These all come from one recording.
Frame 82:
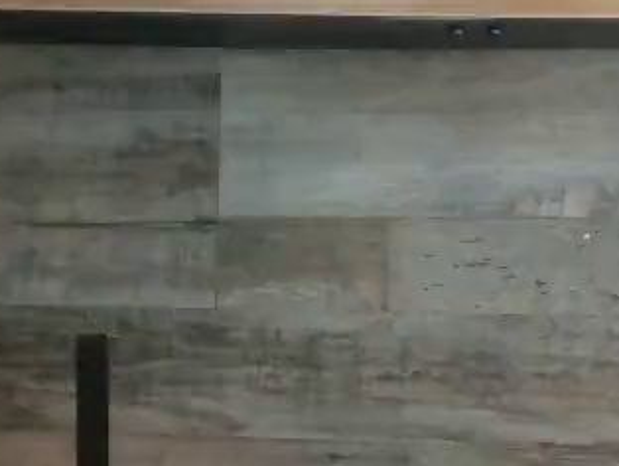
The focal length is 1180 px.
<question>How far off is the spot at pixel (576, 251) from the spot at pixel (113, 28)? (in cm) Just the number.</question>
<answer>28.4</answer>
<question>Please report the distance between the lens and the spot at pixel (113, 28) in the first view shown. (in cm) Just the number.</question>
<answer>65.9</answer>
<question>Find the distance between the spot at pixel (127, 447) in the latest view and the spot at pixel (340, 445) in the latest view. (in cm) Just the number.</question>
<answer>12.1</answer>
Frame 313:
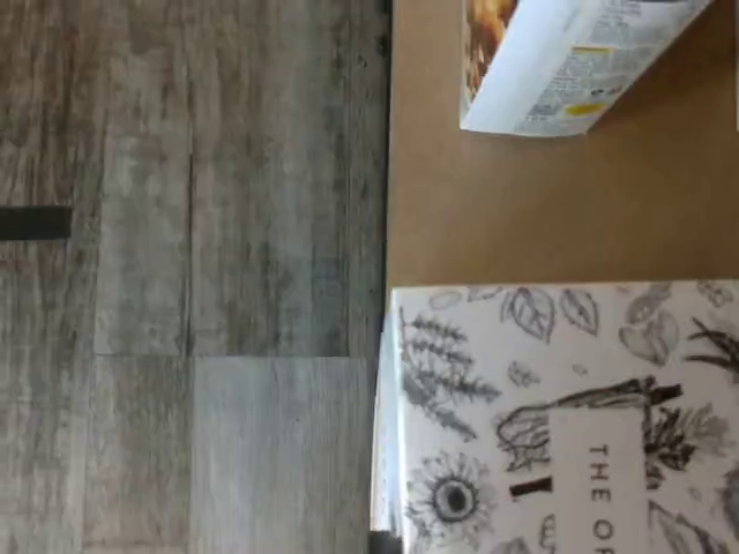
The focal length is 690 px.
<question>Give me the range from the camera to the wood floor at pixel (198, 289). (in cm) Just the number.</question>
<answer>37.8</answer>
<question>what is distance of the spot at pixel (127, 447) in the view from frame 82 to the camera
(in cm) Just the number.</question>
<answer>67.2</answer>
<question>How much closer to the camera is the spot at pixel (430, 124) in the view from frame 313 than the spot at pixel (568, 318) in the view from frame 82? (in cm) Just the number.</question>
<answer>33.7</answer>
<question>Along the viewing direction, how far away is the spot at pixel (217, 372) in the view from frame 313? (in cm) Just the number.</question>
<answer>37.3</answer>
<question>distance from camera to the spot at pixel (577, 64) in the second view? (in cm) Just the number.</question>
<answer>24.1</answer>
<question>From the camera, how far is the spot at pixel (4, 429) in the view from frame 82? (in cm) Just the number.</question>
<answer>68.0</answer>
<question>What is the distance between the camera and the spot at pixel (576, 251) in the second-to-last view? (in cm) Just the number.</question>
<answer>65.8</answer>
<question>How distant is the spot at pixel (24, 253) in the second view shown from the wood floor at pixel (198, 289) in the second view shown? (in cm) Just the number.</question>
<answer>9.4</answer>
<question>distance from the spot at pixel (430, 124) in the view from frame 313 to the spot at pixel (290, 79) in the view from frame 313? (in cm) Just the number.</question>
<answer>11.5</answer>
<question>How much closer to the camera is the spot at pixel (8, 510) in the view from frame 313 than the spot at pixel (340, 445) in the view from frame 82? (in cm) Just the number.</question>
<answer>30.1</answer>
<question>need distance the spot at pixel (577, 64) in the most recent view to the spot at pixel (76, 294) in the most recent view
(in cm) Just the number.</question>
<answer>27.9</answer>
